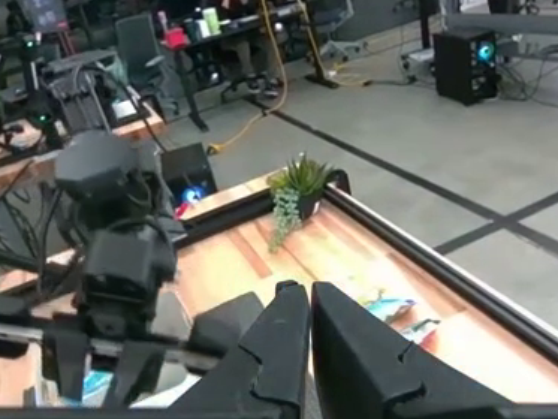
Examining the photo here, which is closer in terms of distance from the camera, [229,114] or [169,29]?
[169,29]

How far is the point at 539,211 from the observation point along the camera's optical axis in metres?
2.254

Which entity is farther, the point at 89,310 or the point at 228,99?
the point at 228,99

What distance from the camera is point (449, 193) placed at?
2570 mm

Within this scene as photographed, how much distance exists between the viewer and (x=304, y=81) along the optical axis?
518.7 centimetres

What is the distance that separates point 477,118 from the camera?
132.16 inches

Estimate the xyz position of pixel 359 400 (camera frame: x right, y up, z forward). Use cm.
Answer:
(1.2, -2.8, 7.1)

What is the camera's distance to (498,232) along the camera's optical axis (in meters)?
2.184

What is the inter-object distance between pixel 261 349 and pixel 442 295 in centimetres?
63.5

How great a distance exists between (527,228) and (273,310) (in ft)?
7.732

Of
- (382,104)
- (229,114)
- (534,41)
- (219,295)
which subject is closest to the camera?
(219,295)

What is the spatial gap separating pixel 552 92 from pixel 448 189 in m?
1.341

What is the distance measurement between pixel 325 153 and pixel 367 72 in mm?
1780

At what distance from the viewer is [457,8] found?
3713 millimetres

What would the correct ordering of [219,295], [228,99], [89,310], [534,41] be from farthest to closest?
[228,99] → [534,41] → [219,295] → [89,310]

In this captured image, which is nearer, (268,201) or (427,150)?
(268,201)

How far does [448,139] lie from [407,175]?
49.7cm

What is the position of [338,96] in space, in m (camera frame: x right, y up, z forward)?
(0.542, 1.027, 4.495)

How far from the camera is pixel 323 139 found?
3632 millimetres

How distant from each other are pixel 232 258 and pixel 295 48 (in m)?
4.610

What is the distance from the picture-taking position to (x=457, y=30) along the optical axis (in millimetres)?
3562

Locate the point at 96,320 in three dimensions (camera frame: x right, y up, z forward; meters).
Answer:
(-0.128, -0.078, 0.338)

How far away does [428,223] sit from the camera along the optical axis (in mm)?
2369
